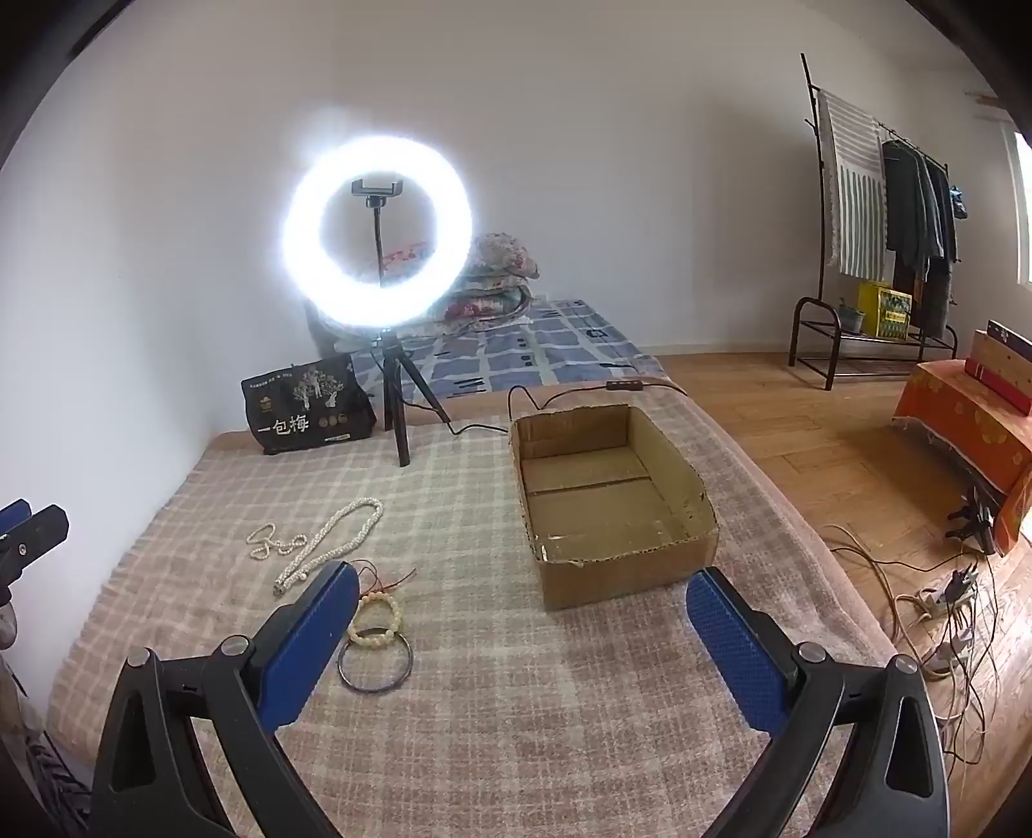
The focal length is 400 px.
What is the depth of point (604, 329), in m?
1.193
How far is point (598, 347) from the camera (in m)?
1.033
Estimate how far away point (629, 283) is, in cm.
168.4
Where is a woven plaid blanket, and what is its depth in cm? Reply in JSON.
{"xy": [593, 720], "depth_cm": 23.3}
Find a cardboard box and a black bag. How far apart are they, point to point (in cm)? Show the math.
Cardboard box: pixel (618, 516), depth: about 41.5 cm
Black bag: pixel (309, 405), depth: about 61.5 cm
Offset across the image: about 48.8 cm
Depth offset = 61.5 - 41.5 = 20.0 cm
Total distance = sqrt(offset across the image^2 + depth offset^2) = sqrt(48.8^2 + 20.0^2) = 52.7 cm
